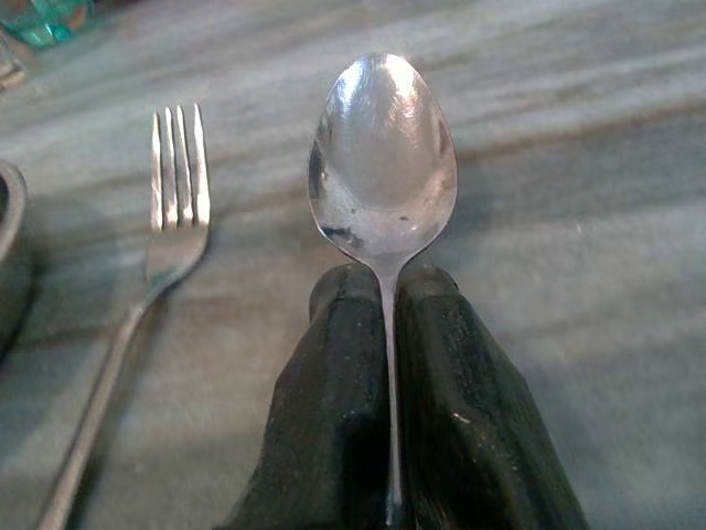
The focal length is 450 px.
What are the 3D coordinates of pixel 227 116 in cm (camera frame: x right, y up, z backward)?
(-5.4, 6.1, -19.0)

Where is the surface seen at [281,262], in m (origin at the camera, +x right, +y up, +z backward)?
(-0.020, -0.001, -0.125)

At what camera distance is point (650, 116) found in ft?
0.419

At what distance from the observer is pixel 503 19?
0.187 meters

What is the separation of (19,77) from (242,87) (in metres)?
0.201

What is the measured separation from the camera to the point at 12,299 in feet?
0.430

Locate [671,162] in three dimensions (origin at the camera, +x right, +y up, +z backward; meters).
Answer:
(0.083, 0.025, -0.115)

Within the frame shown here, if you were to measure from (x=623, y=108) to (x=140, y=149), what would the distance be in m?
0.182

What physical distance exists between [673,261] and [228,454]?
105 millimetres

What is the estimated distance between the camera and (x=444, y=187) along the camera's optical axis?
0.117m

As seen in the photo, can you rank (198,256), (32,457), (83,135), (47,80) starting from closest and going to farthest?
1. (32,457)
2. (198,256)
3. (83,135)
4. (47,80)

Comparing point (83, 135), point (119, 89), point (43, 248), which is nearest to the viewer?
point (43, 248)

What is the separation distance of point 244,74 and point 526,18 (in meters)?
0.129

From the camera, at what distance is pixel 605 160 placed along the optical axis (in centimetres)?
12.1

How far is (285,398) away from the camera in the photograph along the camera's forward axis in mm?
64

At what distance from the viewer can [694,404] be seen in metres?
0.078

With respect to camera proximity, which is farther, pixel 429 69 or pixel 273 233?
pixel 429 69

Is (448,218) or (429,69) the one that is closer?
(448,218)

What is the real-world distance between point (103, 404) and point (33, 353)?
0.036 metres

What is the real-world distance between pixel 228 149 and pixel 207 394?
10.1 centimetres

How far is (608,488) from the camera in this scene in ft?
0.239

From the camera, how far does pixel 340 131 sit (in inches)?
4.73
